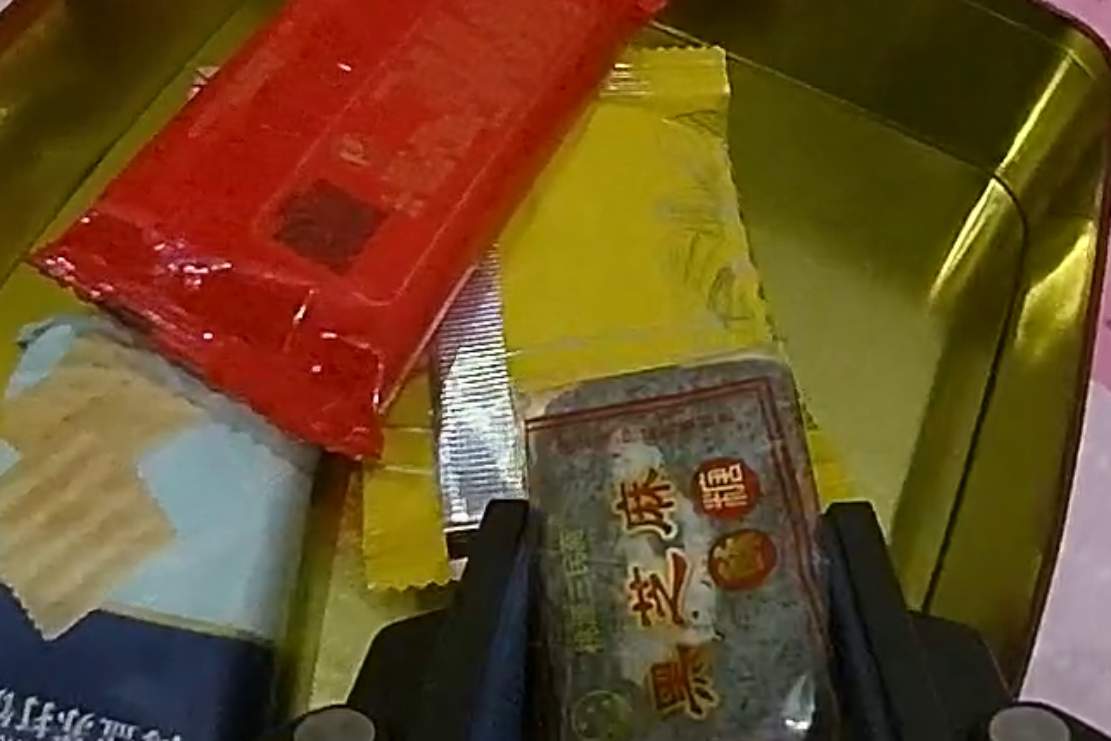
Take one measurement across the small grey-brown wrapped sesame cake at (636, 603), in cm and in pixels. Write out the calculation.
Physical span ≈ 2.9 cm
Edge pixels: (536, 609), (823, 592)
Span in the image = √((823 − 536)² + (609 − 592)²) = 288 px
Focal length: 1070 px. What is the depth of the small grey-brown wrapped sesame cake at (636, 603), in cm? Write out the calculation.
Distance from the camera = focal length × physical span / span in the image = 1070 × 2.9 / 288 = 10.8 cm
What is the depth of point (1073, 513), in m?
0.186
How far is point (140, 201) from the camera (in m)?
0.148
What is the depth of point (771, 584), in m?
0.104
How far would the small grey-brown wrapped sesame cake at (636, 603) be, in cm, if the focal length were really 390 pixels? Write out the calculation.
Distance from the camera = focal length × physical span / span in the image = 390 × 2.9 / 288 = 3.9 cm
